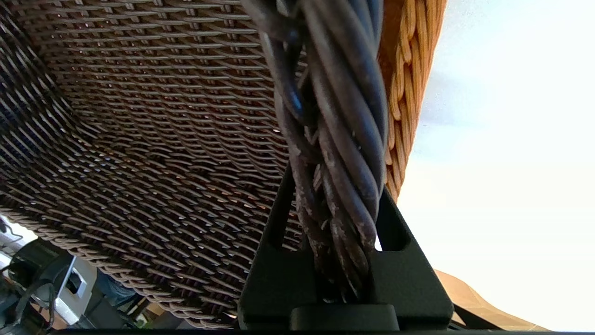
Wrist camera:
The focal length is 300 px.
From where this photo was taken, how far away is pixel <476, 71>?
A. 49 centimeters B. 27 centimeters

B

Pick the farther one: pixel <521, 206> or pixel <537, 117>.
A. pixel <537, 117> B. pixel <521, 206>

B

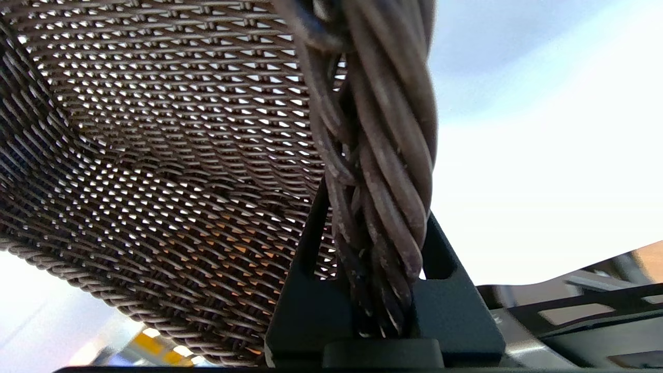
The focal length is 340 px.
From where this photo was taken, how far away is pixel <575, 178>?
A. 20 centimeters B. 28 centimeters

B

